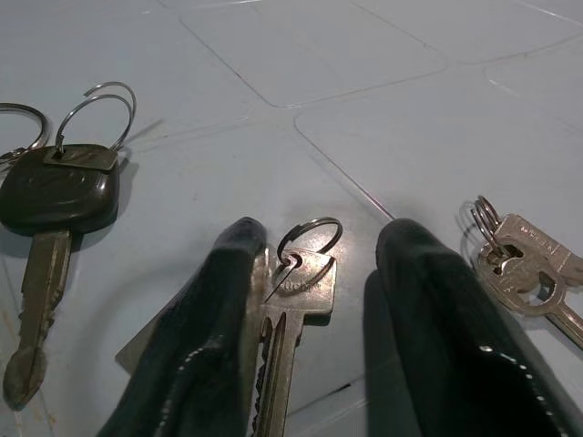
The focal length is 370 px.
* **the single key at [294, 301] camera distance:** 0.09 metres
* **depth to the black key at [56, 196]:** 0.11 metres
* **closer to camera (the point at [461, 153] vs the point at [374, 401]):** the point at [374, 401]
